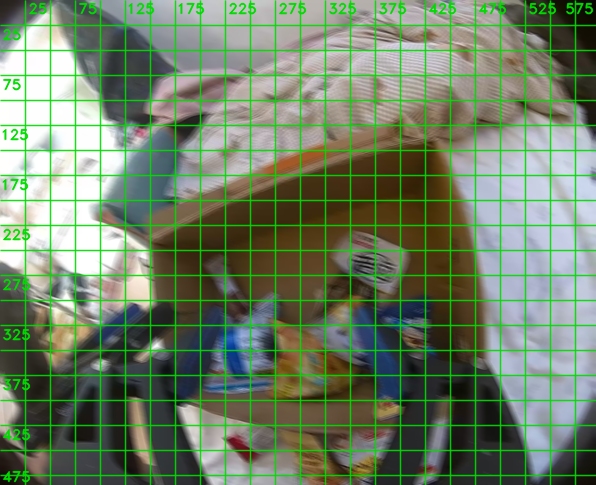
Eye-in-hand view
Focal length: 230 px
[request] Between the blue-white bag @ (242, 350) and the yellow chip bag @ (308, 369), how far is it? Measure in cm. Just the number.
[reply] 7.5
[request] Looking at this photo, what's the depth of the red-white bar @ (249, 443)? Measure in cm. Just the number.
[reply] 19.2
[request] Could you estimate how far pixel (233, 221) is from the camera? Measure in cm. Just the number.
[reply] 21.5
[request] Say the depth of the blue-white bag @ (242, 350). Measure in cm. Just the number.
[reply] 20.4
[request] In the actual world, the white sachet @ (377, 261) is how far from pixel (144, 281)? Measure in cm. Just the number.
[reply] 184.4
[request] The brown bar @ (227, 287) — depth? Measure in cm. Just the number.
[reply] 27.2
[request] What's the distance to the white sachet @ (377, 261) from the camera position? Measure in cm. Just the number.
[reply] 20.3
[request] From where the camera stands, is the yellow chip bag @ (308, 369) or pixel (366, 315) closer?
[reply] pixel (366, 315)
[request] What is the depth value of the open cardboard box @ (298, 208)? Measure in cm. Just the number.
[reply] 21.1
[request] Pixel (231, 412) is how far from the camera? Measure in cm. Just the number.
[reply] 16.9
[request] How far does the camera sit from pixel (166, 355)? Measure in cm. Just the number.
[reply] 7.1
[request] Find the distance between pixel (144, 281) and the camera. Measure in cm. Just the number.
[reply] 155.4
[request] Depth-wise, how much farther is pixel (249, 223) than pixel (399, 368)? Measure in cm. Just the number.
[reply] 16.3
